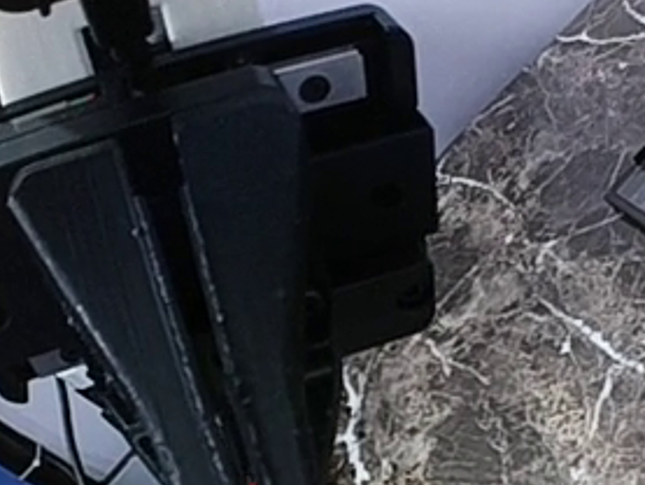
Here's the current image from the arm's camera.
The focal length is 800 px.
In this picture, how far from the camera is the spot at (145, 122)?
Options: 126mm | 274mm
126mm
Which is further into the scene, the spot at (508, 208) or the spot at (231, 45)?
Options: the spot at (508, 208) | the spot at (231, 45)
the spot at (508, 208)
I want to know how far the spot at (3, 383) is from the camera.
Options: 39mm | 325mm | 161mm | 79mm
161mm
How far is the spot at (597, 36) from me, looking through this camera?
Options: 604mm | 1208mm | 854mm
604mm
How far away from the viewer does the spot at (580, 164) sit?
Options: 505mm | 347mm
505mm
